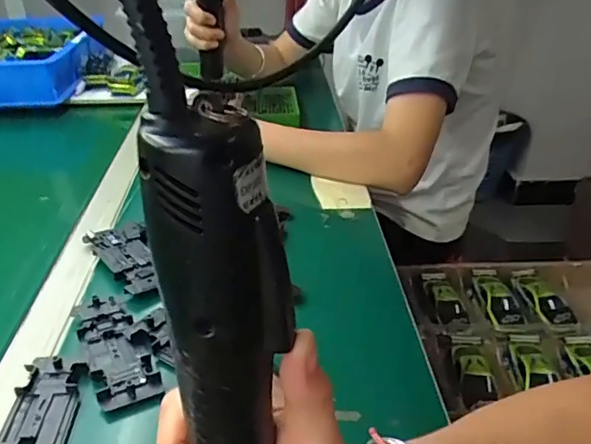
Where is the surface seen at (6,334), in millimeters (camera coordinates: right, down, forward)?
(-253, 97, 440)

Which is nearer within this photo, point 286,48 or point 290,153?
point 290,153

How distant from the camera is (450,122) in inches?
32.42

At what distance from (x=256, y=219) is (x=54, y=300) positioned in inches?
14.60

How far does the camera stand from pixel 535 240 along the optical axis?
166.0 cm

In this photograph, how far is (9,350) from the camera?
42.1 centimetres

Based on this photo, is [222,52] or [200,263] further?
[222,52]

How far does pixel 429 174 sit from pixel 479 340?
272mm

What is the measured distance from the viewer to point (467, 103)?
0.823 meters

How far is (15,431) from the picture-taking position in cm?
34.5

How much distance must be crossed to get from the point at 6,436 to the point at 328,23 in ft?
2.640

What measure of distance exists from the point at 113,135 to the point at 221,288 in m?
0.912

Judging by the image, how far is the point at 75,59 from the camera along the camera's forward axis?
98.5 cm

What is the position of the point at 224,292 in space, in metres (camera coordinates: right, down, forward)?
(-0.023, 0.022, 0.164)

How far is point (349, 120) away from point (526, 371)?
501 millimetres

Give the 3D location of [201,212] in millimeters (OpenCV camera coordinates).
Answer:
(-27, -3, 151)

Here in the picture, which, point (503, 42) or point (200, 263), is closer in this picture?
point (200, 263)

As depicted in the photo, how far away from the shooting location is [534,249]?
165.6 cm

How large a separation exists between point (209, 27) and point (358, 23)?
0.721 ft

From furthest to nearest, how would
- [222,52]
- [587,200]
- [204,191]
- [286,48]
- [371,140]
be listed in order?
[587,200] > [286,48] > [222,52] > [371,140] > [204,191]

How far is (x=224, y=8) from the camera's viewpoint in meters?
0.750

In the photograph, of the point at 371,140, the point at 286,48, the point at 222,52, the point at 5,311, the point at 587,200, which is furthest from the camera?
the point at 587,200

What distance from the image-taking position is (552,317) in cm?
80.8
